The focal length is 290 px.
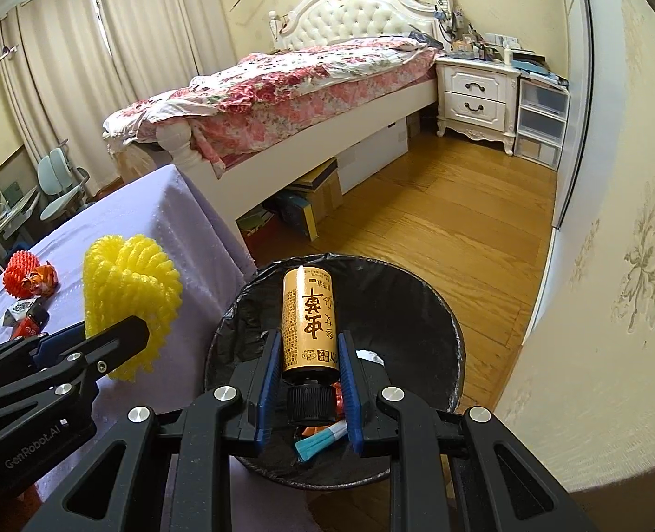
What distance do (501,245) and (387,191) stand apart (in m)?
0.58

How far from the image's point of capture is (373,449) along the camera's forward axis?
0.211 feet

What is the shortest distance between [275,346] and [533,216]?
4.430ft

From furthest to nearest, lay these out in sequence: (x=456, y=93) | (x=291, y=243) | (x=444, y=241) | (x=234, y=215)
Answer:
(x=456, y=93)
(x=291, y=243)
(x=444, y=241)
(x=234, y=215)

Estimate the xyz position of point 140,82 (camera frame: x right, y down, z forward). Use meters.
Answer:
(-1.827, -1.848, 1.962)

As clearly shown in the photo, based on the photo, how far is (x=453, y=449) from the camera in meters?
0.06

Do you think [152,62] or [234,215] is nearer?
[234,215]

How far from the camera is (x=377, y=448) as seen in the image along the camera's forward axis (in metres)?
0.06

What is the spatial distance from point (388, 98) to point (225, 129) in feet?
2.89

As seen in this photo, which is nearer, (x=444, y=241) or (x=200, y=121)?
(x=200, y=121)

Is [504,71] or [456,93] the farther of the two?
[456,93]

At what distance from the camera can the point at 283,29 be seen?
2188 millimetres

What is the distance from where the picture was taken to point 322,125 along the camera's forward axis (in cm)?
98.4

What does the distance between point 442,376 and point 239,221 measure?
0.98 m

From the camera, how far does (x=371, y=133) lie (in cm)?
122.7

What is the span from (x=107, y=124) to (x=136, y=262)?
82.21 inches

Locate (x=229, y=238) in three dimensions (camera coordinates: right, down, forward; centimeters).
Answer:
(-18.2, -5.1, 51.0)

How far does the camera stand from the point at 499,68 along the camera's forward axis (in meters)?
1.10

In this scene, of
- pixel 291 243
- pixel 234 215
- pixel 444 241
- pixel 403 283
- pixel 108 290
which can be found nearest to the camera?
pixel 108 290

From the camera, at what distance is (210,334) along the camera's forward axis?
0.32 metres

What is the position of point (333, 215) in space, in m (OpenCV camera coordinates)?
(0.026, -0.217, 1.219)

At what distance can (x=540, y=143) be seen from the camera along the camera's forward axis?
126.0 cm

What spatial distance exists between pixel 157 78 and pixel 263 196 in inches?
99.39
